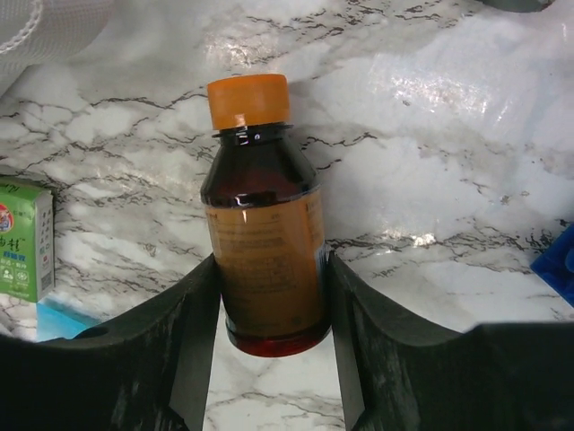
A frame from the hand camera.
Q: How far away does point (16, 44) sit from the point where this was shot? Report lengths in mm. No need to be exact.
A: 89 mm
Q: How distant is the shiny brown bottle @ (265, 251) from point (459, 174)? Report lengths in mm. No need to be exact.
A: 89 mm
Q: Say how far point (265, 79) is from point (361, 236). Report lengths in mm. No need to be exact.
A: 82 mm
